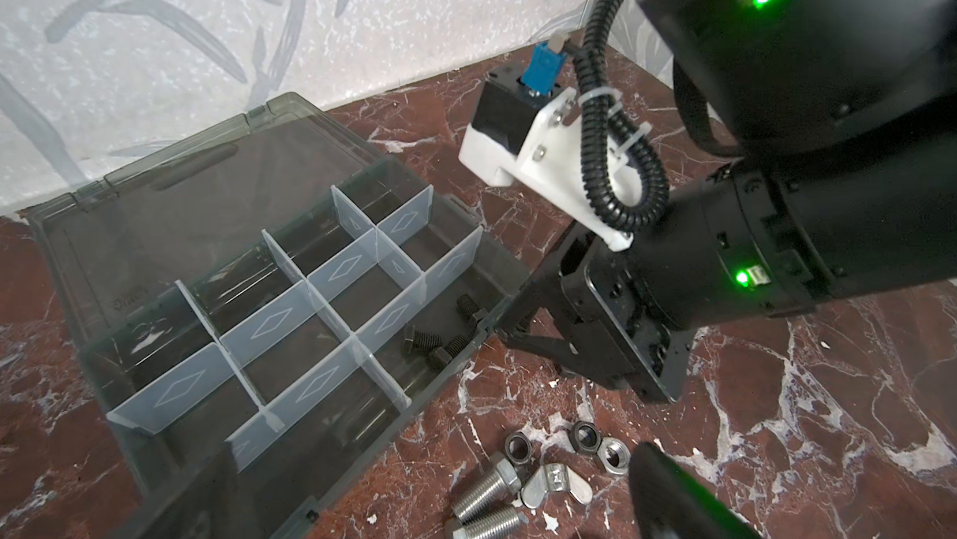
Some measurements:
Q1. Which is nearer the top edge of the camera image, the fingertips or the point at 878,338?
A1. the point at 878,338

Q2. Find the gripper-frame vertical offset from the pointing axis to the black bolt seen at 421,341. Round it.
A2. 5 in down

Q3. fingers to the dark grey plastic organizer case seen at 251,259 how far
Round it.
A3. 12 in

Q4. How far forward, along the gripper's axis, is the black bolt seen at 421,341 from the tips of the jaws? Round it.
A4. 8 in

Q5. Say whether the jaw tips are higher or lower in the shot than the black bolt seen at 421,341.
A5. lower

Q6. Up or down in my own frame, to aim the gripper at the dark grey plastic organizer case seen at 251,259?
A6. down

